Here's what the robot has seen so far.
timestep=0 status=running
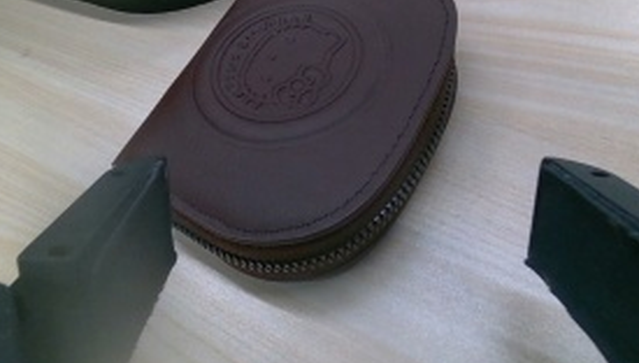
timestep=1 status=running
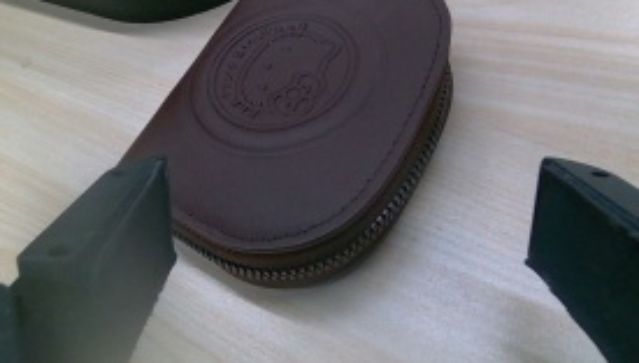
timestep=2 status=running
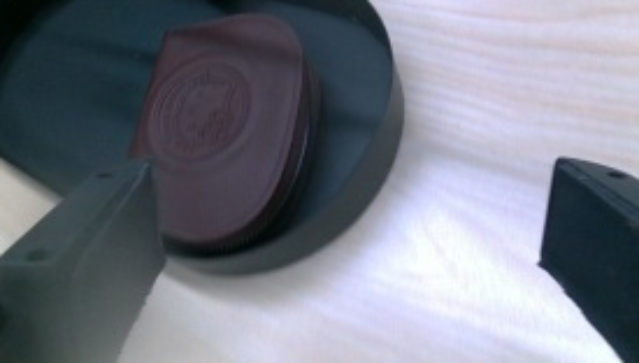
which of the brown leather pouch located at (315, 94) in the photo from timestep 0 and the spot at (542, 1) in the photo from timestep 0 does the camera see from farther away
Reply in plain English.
Between the spot at (542, 1) in the photo from timestep 0 and the brown leather pouch located at (315, 94) in the photo from timestep 0, the one that lies farther from the camera is the spot at (542, 1) in the photo from timestep 0.

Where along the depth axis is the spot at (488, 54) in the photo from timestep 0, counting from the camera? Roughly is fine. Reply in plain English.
The spot at (488, 54) in the photo from timestep 0 has a depth from the camera of 17cm.

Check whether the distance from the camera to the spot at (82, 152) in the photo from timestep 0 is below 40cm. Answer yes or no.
Yes

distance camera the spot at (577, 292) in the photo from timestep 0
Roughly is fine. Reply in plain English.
Measured from the camera, the spot at (577, 292) in the photo from timestep 0 is 9cm away.

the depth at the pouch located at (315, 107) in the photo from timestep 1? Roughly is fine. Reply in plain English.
The camera depth at the pouch located at (315, 107) in the photo from timestep 1 is 15cm.

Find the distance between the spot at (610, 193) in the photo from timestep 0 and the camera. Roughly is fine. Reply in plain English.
Judging by eye, the spot at (610, 193) in the photo from timestep 0 is 8cm from the camera.

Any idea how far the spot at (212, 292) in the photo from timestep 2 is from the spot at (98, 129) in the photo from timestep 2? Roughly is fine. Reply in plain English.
The vector from the spot at (212, 292) in the photo from timestep 2 to the spot at (98, 129) in the photo from timestep 2 has a length of 13cm.

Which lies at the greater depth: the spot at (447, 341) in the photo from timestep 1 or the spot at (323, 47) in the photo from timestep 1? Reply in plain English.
Depth comparison of the spot at (447, 341) in the photo from timestep 1 and the spot at (323, 47) in the photo from timestep 1: the farther is the spot at (323, 47) in the photo from timestep 1.

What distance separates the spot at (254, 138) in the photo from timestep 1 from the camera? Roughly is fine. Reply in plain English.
Looking through the camera, the spot at (254, 138) in the photo from timestep 1 is about 14cm away.

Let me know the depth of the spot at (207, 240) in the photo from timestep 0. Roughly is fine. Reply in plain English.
Seen from the camera, the spot at (207, 240) in the photo from timestep 0 lies at a depth of 14cm.

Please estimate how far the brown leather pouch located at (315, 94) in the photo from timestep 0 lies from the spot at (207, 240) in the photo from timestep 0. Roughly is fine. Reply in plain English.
The distance of the brown leather pouch located at (315, 94) in the photo from timestep 0 from the spot at (207, 240) in the photo from timestep 0 is about 5cm.

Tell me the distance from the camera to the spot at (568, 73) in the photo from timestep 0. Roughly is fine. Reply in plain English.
The distance between the lens and the spot at (568, 73) in the photo from timestep 0 is 16cm.

